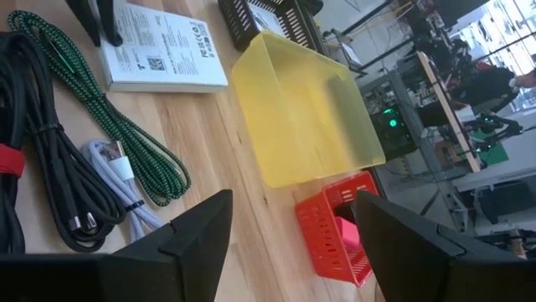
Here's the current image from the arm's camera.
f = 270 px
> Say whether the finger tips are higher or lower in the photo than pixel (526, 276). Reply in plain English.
In the photo, the finger tips appear higher than pixel (526, 276).
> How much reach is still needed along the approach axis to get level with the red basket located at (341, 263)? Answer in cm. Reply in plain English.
Measured along the approach axis, the fingertips are short of the red basket located at (341, 263) by 14.1 cm.
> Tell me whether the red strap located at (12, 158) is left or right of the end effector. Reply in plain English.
To reach the red strap located at (12, 158), the hand has to go left.
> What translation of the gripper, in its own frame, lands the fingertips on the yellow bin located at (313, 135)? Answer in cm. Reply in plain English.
The TCP reaches the yellow bin located at (313, 135) after a tool-frame translation of 6.2 cm right, 7.7 cm down and 33.7 cm forward.
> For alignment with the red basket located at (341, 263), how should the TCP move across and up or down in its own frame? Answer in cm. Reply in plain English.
The sideways and vertical offset from the gripper's axis to the red basket located at (341, 263) is 6.8 cm right and 16.5 cm down.
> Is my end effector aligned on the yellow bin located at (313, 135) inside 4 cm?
No
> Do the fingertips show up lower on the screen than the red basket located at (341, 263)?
No.
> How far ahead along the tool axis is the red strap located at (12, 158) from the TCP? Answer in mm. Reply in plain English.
In the pointing direction, the distance still to close between the jaws and the red strap located at (12, 158) is 39 mm.
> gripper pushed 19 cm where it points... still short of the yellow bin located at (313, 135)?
Yes
